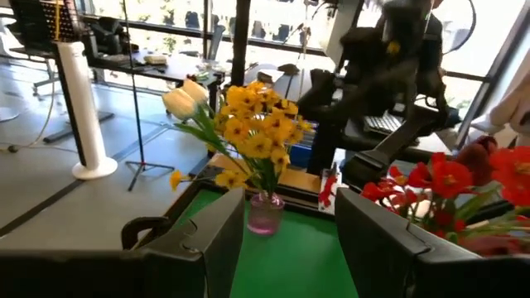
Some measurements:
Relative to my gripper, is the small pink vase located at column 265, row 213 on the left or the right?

left

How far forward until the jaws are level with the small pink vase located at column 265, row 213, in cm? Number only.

33.8

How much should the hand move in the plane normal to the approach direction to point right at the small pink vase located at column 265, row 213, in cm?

1.6 left; 22.5 down

